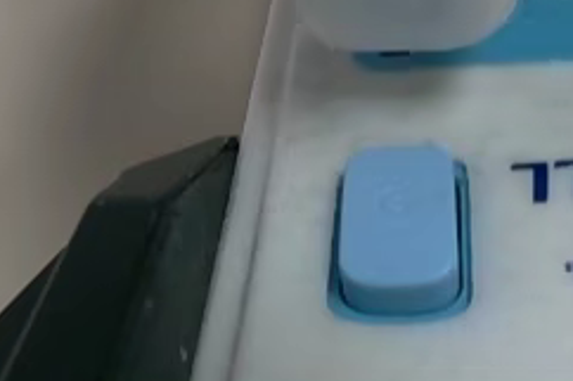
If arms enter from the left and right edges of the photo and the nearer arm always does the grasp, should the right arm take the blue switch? yes
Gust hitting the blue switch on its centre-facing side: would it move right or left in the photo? right
